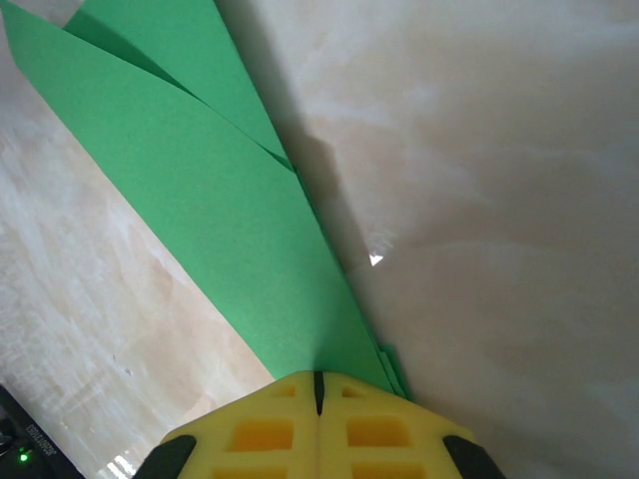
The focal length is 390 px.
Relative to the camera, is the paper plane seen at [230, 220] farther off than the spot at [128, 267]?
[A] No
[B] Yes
[A]
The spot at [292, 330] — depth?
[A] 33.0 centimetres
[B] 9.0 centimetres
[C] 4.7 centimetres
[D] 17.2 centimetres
[B]
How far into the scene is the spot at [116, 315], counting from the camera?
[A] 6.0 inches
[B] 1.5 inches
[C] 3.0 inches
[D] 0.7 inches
[A]
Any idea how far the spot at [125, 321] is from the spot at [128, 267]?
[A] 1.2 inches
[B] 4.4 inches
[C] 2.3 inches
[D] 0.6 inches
[A]
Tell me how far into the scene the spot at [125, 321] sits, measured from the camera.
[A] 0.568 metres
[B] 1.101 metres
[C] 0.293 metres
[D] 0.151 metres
[D]
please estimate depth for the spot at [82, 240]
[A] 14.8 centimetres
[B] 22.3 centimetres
[A]
